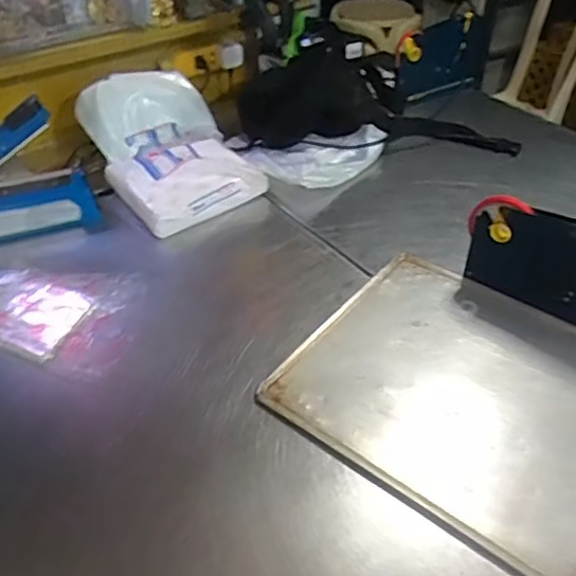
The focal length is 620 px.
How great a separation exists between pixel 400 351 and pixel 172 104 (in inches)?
24.72

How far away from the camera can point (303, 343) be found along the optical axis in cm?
76.7

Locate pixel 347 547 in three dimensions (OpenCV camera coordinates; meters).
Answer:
(0.056, 0.244, 0.580)

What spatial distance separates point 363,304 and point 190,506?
351 millimetres

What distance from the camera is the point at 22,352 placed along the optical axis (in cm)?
76.6

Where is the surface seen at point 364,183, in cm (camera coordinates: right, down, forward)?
(13.0, -17.7, 104.7)

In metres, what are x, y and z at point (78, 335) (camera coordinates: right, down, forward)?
(-0.263, 0.059, 0.775)

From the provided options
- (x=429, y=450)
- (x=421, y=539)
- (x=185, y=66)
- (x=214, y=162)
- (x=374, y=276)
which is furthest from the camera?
(x=185, y=66)

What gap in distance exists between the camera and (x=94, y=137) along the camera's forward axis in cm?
106.3

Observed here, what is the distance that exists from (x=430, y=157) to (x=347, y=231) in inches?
10.91

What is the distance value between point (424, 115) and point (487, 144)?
0.141 m

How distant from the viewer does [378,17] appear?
237.7cm

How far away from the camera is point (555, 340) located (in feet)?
2.508

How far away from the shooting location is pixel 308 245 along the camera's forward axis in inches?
36.30

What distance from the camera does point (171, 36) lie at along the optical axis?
44.65 inches

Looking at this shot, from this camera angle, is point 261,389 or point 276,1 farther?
point 276,1

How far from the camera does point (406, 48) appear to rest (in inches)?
49.20

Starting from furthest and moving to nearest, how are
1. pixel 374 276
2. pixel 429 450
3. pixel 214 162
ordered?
pixel 214 162 → pixel 374 276 → pixel 429 450

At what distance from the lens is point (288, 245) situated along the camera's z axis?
927mm

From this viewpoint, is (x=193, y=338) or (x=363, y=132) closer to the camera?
(x=193, y=338)

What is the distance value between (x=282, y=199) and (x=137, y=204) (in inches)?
9.27

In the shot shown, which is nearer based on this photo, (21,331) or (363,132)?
(21,331)

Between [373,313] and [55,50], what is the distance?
0.719 meters
